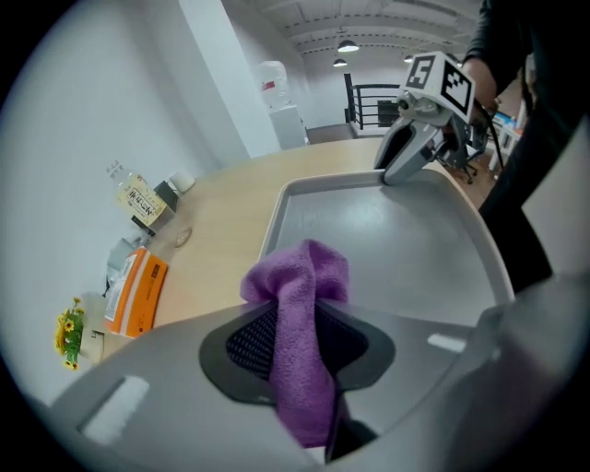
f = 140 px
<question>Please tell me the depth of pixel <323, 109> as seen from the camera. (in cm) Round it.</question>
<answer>Roughly 294cm</answer>
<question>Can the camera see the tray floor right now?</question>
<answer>Yes</answer>
